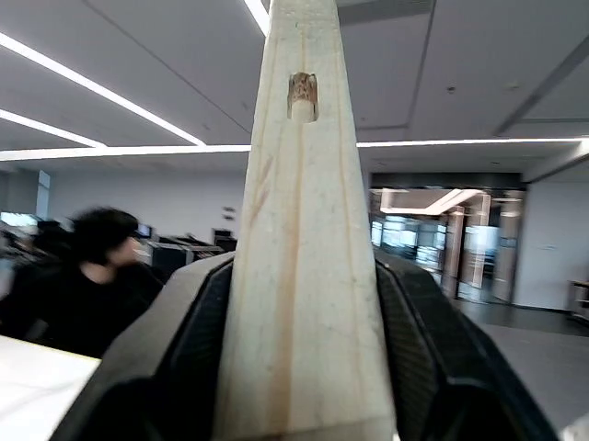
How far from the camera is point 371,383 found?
6.4cm

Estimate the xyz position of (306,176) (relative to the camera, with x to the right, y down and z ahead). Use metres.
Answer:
(0.002, -0.020, 0.090)

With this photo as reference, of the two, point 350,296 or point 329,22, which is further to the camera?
point 329,22

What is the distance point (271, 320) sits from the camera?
0.070 meters

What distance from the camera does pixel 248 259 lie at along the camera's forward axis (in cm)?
7.8

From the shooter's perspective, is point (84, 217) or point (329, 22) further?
point (84, 217)

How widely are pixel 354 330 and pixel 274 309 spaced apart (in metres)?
0.021

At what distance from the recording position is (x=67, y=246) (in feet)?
3.062

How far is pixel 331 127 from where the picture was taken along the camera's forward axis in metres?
0.100

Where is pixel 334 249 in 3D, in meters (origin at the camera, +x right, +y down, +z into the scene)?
(0.010, 0.003, 0.078)

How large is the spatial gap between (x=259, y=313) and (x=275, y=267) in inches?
0.51

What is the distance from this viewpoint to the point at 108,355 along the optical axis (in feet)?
0.184

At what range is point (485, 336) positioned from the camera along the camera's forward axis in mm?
56

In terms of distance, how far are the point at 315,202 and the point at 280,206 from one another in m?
0.011

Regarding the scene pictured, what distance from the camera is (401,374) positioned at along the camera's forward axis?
0.061 m

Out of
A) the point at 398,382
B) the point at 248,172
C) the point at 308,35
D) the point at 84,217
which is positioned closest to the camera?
the point at 398,382

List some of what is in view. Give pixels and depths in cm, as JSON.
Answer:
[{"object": "loose wooden leg", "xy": [304, 184], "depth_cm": 8.9}]
